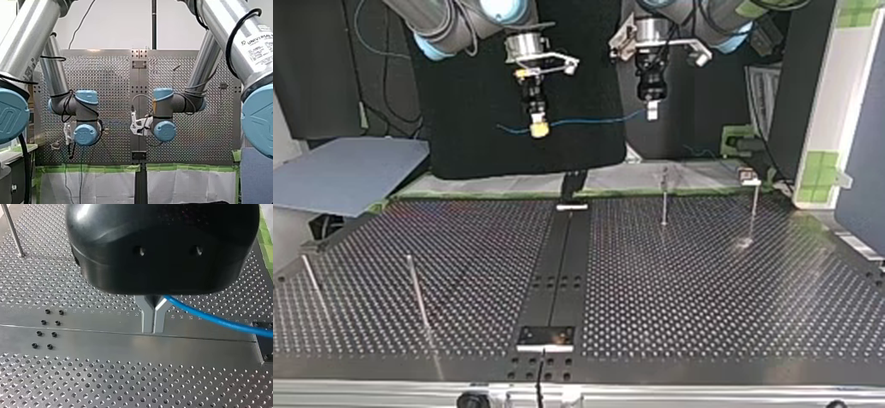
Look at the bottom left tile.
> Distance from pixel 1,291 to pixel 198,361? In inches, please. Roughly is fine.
Straight line: 19 inches.
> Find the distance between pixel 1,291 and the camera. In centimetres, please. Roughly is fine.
Estimated at 61 centimetres.
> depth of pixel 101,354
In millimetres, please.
Looks like 505 millimetres.
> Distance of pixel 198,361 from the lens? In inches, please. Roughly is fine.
Maybe 20 inches.
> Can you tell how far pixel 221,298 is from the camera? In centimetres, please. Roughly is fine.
The camera is 62 centimetres from pixel 221,298.
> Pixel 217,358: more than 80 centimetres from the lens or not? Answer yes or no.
no
